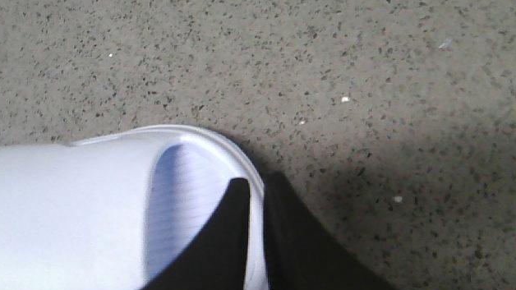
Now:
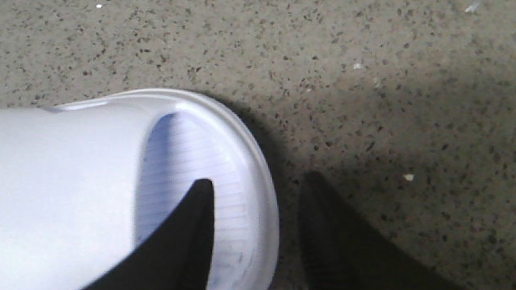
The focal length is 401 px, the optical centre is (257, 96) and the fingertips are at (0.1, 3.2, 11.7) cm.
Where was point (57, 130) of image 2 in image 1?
[73, 163]
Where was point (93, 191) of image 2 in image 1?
[105, 218]
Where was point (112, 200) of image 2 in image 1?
[122, 225]
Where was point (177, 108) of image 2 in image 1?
[183, 140]
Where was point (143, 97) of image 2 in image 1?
[151, 131]
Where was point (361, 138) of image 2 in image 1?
[352, 164]
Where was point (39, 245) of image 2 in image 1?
[54, 269]
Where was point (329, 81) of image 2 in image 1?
[320, 114]
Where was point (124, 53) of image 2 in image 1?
[133, 96]
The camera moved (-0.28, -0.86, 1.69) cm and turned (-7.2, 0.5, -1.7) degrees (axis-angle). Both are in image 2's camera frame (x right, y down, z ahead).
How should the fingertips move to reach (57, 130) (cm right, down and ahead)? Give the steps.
In image 1: (73, 163)
Lens distortion: small
Without the rotation = (73, 163) rotated by (7.2, -0.5, 1.7) degrees = (70, 107)
Disparity in y = 107 − 130 = -23 px
Pixels from centre = 107 − 96 = 11 px
Depth = (focal length × move down − pixels from centre × move ahead) ÷ disparity = (401 × (-0.86) − 11 × 1.69) ÷ (-23) = (-344.86 − 18.59) ÷ (-23) = -363.45 ÷ (-23) = 15.8 cm
Right of the camera = (x − centre x) × depth ÷ focal length = (57 − 257) × 15.8 ÷ 401 = -7.9 cm
Down from the camera = (y − centre y) × depth ÷ focal length = (130 − 96) × 15.8 ÷ 401 = 1.3 cm
Offset = (right, down, depth) − fingertips = (-7.9, 1.3, 15.8) − (0.1, 3.2, 11.7) = (-8.0, -1.9, 4.1) cm
Is that point where the fingertips would close? no
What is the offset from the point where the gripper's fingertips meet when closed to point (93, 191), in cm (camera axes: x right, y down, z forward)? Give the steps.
In image 1: (105, 218)
Lens distortion: small
Without the rotation = (105, 218) rotated by (7.2, -0.5, 1.7) degrees = (103, 161)
Disparity in y = 161 − 191 = -30 px
Pixels from centre = 161 − 96 = 65 px
Depth = (focal length × move down − pixels from centre × move ahead) ÷ disparity = (401 × (-0.86) − 65 × 1.69) ÷ (-30) = (-344.86 − 109.85) ÷ (-30) = -454.71 ÷ (-30) = 15.2 cm
Right of the camera = (x − centre x) × depth ÷ focal length = (93 − 257) × 15.2 ÷ 401 = -6.2 cm
Down from the camera = (y − centre y) × depth ÷ focal length = (191 − 96) × 15.2 ÷ 401 = 3.6 cm
Offset = (right, down, depth) − fingertips = (-6.2, 3.6, 15.2) − (0.1, 3.2, 11.7) = (-6.3, 0.4, 3.5) cm
Is that point where the fingertips would close? no
